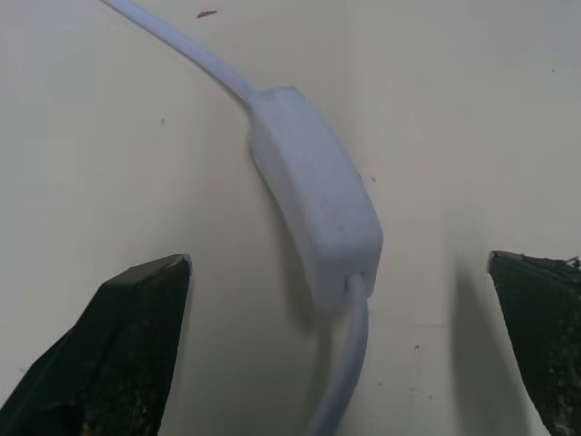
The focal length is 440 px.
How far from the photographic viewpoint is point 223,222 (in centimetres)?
11.9

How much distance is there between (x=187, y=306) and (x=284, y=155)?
4.4cm

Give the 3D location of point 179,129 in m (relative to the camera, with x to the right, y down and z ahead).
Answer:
(-0.034, -0.027, 0.133)

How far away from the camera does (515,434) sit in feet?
0.31

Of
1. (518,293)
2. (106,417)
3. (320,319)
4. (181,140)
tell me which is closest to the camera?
(106,417)

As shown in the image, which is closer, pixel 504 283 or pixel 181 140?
pixel 504 283

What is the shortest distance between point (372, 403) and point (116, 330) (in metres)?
0.06

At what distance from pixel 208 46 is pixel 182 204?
0.06m

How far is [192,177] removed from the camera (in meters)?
0.13

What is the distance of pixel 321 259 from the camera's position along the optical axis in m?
0.09

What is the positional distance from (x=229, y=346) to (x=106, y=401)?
43mm

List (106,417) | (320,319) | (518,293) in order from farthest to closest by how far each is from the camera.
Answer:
(320,319), (518,293), (106,417)

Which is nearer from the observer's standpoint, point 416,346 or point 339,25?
point 416,346

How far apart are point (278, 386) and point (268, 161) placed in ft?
0.18

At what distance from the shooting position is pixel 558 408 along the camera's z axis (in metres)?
0.07

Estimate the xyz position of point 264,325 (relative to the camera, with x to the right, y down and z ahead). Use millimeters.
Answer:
(-6, 26, 106)

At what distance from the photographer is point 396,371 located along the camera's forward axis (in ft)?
0.33

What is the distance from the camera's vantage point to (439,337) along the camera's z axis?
0.343 feet

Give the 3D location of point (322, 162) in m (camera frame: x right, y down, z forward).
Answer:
(0.007, -0.013, 0.099)

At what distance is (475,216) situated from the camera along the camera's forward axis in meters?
0.12

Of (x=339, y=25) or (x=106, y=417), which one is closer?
(x=106, y=417)

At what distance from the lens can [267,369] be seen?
0.10 m
